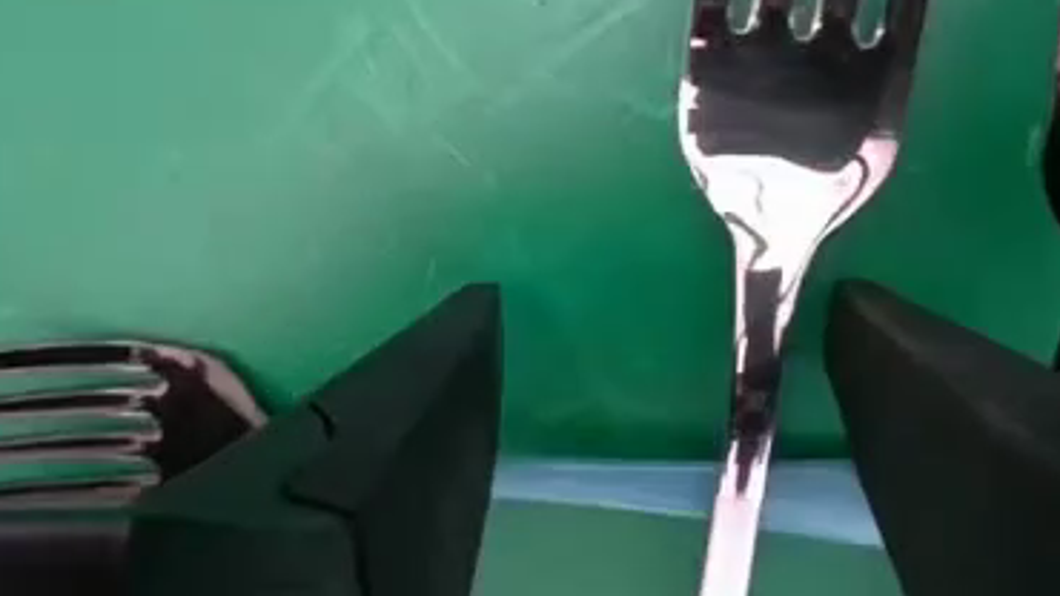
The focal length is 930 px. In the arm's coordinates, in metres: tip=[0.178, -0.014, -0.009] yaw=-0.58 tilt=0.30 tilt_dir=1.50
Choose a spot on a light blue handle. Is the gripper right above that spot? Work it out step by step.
Light blue handle: at (577, 494)
Going straight down, the gripper lands at: (671, 325)
Offset right in the image ≈ -0.011 m
Offset up in the image ≈ -0.020 m
Image right, in the arm's axes = (cos(yaw), sin(yaw)) = (cos(-0.58), sin(-0.58)) = (0.836, -0.548)
Image up, in the arm's axes = (-sin(yaw), cos(yaw)) = (0.548, 0.836)
Move = offset right × image right + offset up × image up = -0.011 × (0.836, -0.548) + (-0.020) × (0.548, 0.836) = (-0.020, -0.011) m
Target = tip + move = (0.178, -0.014) + (-0.020, -0.011) = (0.158, -0.025) m
Length of the move = √((-0.020)² + (-0.011)²) = 0.023 m
Lined up (within 0.02 m)? 0.023 ≥ 0.02, so no
